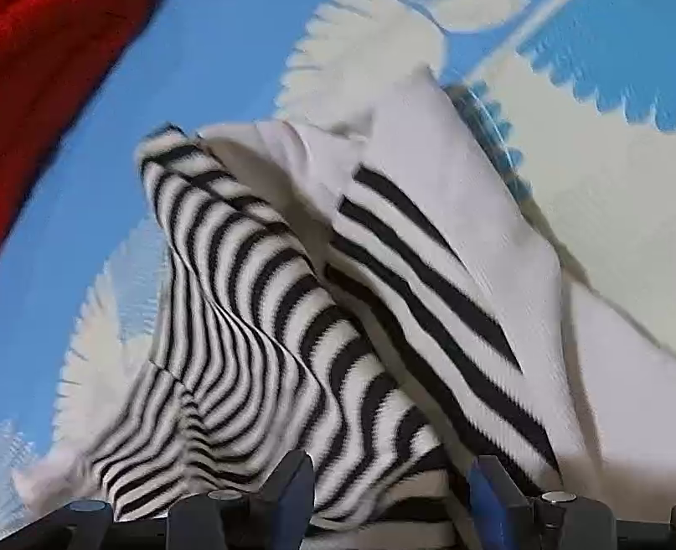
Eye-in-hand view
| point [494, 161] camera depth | 276 millimetres |
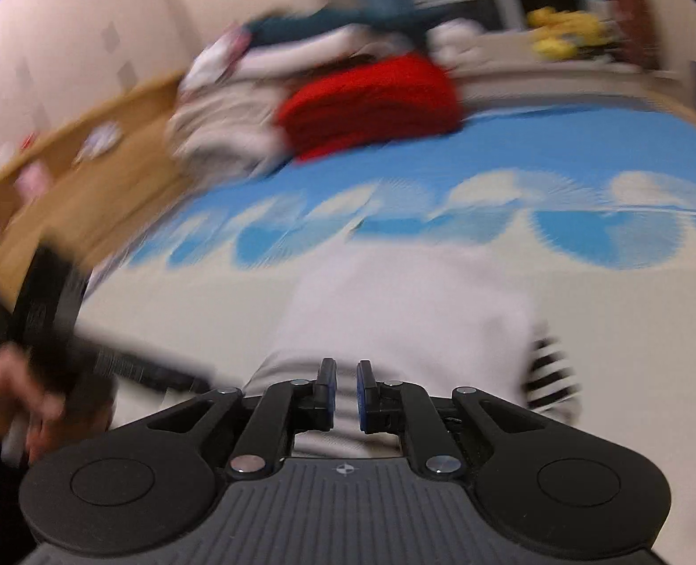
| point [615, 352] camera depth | 248 millimetres |
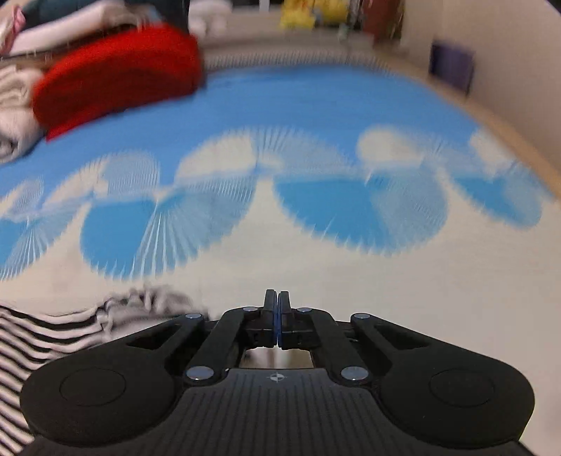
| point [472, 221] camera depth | 313 millimetres |
